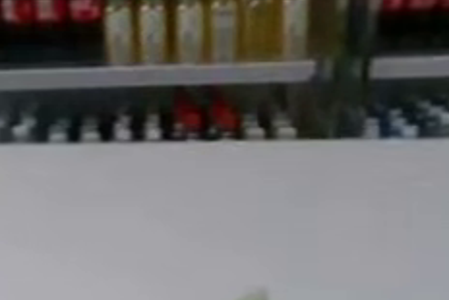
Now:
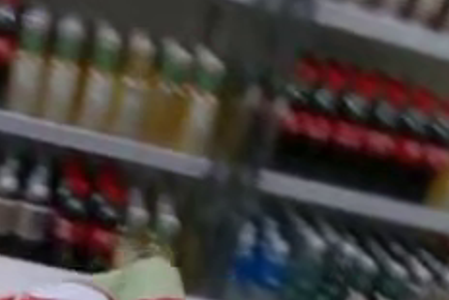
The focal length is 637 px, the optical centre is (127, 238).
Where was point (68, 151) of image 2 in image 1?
[175, 91]
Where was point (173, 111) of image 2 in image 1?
[266, 21]
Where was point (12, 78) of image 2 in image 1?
[106, 34]
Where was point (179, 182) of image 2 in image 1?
[289, 94]
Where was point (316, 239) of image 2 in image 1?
[447, 115]
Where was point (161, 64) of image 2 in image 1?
out of view
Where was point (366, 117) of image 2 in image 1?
out of view
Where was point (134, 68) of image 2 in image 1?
out of view
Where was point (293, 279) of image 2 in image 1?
hidden
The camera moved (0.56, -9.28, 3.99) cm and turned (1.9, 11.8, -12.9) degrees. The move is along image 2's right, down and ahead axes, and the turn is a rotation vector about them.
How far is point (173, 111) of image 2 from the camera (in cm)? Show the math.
In image 1: (266, 21)
Lens distortion: small
Corrected for the turn = (266, 21) rotated by (-1.9, -11.8, 12.9) degrees = (174, 71)
Disparity in y = 71 - 111 = -40 px
Pixels from centre = 71 - 238 = -167 px
Depth = (focal length * move down - pixels from centre * move ahead) / disparity = (637 * (-9.28) - (-167) * 3.99) / (-40) = (-5911.36 - (-666.33)) / (-40) = -5245.03 / (-40) = 131.1 cm
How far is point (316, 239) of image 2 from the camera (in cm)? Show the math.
In image 1: (447, 115)
Lens distortion: small
Corrected for the turn = (447, 115) rotated by (-1.9, -11.8, 12.9) degrees = (311, 200)
Disparity in y = 200 - 239 = -39 px
Pixels from centre = 200 - 238 = -38 px
Depth = (focal length * move down - pixels from centre * move ahead) / disparity = (637 * (-9.28) - (-38) * 3.99) / (-39) = (-5911.36 - (-151.62)) / (-39) = -5759.74 / (-39) = 147.7 cm
